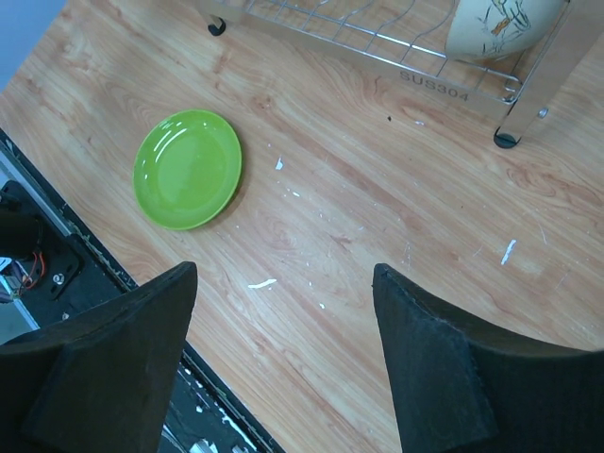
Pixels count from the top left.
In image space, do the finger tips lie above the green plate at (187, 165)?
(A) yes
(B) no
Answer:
B
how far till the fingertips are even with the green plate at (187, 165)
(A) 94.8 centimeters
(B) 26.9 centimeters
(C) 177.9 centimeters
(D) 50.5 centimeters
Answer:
B
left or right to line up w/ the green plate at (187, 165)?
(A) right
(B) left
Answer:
B
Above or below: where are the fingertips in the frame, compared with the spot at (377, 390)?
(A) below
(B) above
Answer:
B
